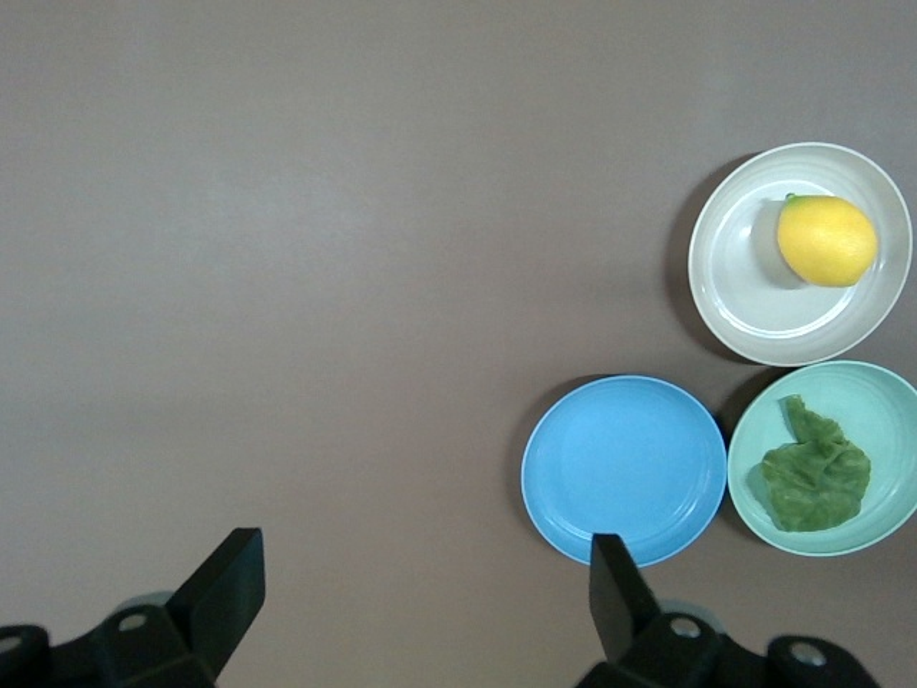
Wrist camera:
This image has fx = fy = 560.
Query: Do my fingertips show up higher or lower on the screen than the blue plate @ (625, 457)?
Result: In the shot, the fingertips appear lower than the blue plate @ (625, 457).
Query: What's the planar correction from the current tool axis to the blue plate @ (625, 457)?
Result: Go 170 millimetres right and 78 millimetres down.
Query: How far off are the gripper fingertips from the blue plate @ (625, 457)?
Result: Around 423 millimetres to the blue plate @ (625, 457).
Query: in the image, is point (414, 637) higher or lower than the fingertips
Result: Point (414, 637) is lower in the image.
